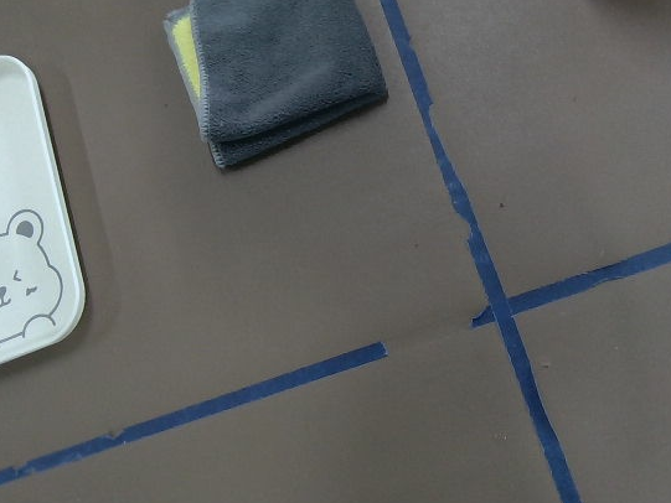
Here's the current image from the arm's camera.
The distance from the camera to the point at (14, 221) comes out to 16.8 inches.
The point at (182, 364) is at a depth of 14.9 inches.
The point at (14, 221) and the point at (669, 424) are 17.6 inches apart.
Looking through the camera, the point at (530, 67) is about 13.4 inches away.
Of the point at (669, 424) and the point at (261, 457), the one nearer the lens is the point at (669, 424).
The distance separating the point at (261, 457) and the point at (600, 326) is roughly 8.5 inches.
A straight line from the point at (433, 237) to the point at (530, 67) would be 4.6 inches long.
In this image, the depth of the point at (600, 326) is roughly 12.3 inches.
